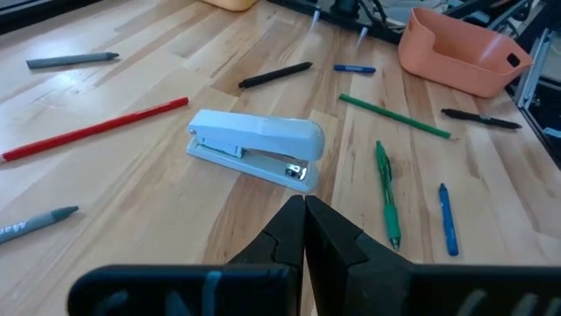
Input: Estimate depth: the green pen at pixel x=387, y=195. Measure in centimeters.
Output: Roughly 27.9 cm.
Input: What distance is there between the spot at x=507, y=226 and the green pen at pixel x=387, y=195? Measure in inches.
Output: Somewhere around 5.4 in.
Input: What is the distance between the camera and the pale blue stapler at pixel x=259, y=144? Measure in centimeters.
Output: Maybe 24.1 cm.
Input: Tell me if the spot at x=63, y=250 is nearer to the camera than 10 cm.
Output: no
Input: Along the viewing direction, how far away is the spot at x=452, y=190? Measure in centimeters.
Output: I'd say 31.3 cm.
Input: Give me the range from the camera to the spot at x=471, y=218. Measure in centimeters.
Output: Around 28.8 cm.
